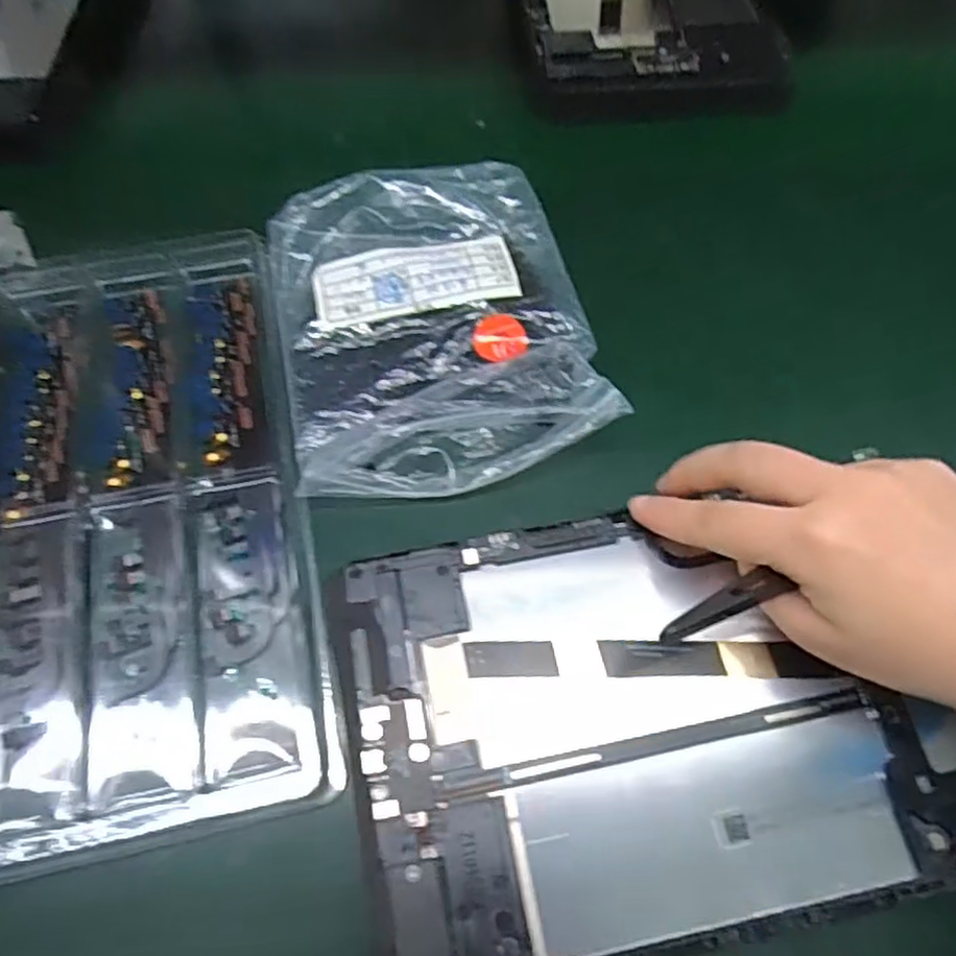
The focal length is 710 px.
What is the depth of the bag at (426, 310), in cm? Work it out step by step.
Opposite edges: (291, 402), (630, 404)
Physical size ≈ 15.9 cm
Size in pixels = √((630 − 291)² + (404 − 402)²) = 339 px
Distance = focal length × physical size ÷ size in pixels = 710 × 15.9 ÷ 339 = 33.3 cm
